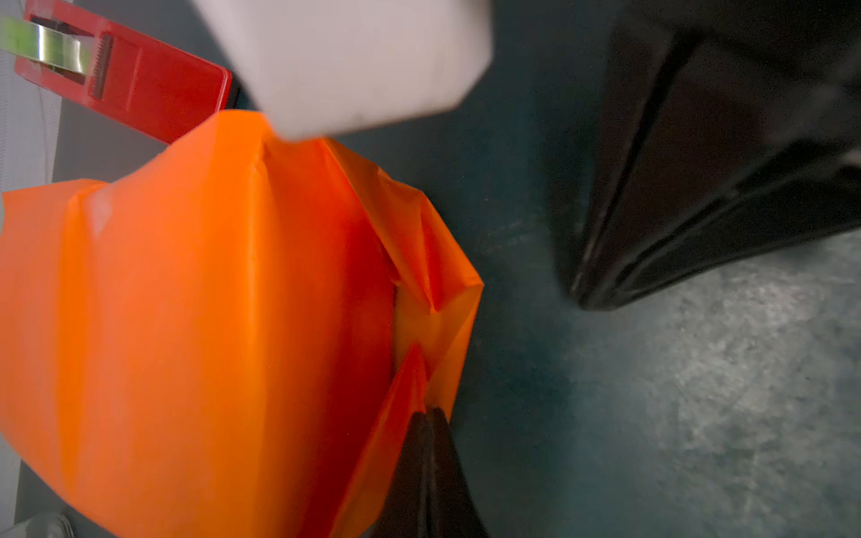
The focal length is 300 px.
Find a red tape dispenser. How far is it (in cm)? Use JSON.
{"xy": [148, 84], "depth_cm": 17.9}
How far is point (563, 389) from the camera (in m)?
0.12
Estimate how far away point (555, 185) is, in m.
0.12
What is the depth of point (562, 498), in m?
0.12
